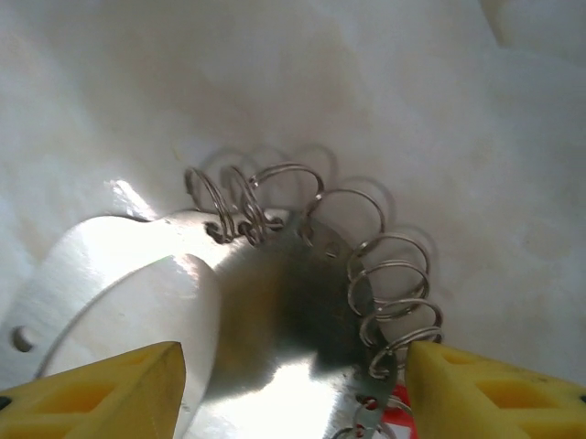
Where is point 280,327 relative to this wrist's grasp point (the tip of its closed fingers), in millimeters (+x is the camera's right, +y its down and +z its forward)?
(-5, -3, 17)

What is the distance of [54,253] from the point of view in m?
0.12

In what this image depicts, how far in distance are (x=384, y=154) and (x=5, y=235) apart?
12.4 cm

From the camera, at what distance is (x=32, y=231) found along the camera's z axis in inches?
4.60

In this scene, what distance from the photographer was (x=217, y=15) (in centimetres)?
10.3

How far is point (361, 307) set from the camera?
4.21 inches

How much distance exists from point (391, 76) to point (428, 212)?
0.04 m

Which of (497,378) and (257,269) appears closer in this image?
(497,378)

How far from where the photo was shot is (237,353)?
11.3cm

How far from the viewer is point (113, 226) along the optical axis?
113mm

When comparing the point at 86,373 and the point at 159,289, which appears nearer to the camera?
the point at 86,373

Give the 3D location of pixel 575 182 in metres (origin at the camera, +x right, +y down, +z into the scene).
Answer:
(0.077, -0.011, 0.097)

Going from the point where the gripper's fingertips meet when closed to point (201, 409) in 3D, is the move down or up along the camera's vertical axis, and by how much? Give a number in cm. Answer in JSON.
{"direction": "down", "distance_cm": 2.5}

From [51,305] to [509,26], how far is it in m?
0.16

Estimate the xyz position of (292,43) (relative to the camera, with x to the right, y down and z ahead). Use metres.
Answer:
(0.000, -0.051, 0.101)

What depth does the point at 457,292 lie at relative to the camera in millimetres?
104

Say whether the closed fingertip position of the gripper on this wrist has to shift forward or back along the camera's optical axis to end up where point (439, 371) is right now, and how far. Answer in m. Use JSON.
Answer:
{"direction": "back", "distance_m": 0.020}

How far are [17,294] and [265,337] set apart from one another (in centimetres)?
8.5

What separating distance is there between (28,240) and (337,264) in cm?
10.1

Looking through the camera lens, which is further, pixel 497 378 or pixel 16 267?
pixel 16 267

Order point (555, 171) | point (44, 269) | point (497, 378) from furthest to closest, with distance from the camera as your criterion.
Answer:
point (44, 269), point (555, 171), point (497, 378)

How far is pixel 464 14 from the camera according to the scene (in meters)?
0.10

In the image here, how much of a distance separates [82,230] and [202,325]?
0.161ft

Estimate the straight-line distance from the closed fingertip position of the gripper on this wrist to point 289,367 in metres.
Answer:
0.02

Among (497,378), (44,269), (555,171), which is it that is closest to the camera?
(497,378)

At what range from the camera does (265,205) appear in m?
0.11

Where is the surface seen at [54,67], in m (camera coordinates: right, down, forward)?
(-0.074, -0.048, 0.110)
